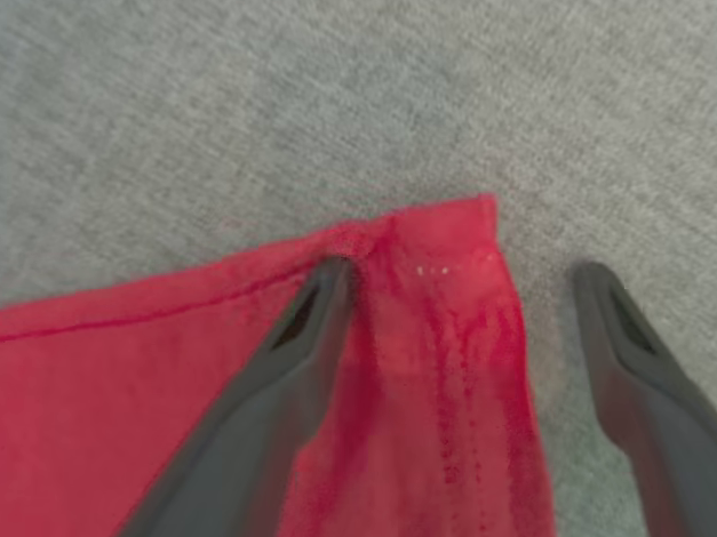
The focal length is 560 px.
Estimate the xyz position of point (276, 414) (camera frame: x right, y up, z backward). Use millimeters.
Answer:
(-10, -18, -73)

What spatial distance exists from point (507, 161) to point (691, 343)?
4.7cm

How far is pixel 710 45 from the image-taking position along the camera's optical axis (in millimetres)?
89

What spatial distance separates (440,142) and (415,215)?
0.013m

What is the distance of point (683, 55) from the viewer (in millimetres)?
89

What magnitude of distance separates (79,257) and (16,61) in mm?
35

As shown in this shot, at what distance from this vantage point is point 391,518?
0.102m

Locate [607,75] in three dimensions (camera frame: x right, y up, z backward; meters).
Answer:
(0.043, 0.033, -0.091)

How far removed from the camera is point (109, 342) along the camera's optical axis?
10.2cm

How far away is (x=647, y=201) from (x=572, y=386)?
0.036 metres

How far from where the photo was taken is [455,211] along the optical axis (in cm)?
9.4

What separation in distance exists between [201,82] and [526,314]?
2.69 inches

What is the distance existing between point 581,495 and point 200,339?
0.073 metres

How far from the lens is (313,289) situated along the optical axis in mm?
91

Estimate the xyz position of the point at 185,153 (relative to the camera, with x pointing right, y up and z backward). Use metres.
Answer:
(-0.029, 0.020, -0.099)

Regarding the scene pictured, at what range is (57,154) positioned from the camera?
10.1cm

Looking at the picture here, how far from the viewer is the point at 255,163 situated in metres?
0.098

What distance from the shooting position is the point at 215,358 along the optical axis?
0.329 feet
